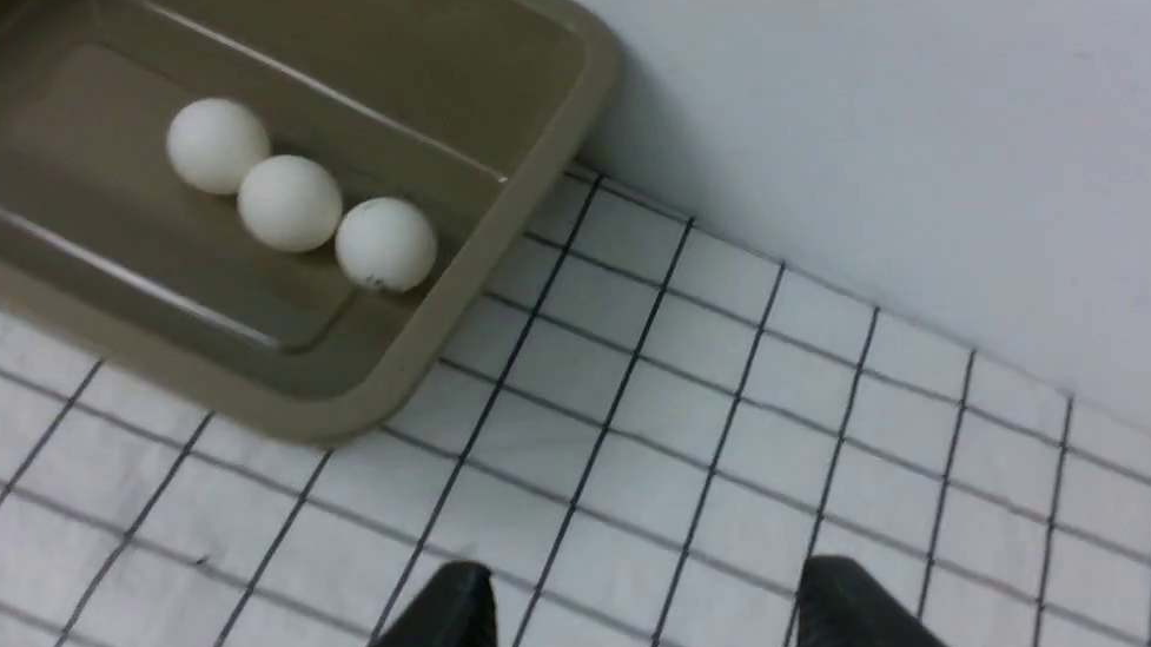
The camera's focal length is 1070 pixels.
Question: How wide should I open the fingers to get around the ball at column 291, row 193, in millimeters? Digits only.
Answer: 40

